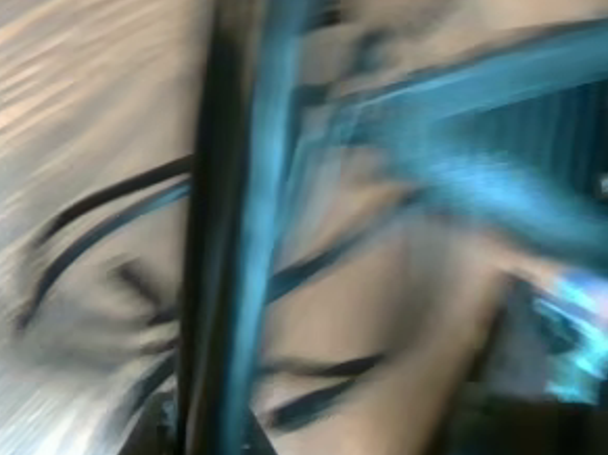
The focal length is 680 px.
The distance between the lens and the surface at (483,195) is 6 inches.
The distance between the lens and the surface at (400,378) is 19 inches.
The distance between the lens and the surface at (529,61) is 6 inches.
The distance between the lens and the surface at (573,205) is 6 inches.
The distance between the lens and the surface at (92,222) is 13 inches.
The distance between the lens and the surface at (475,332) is 21 inches.
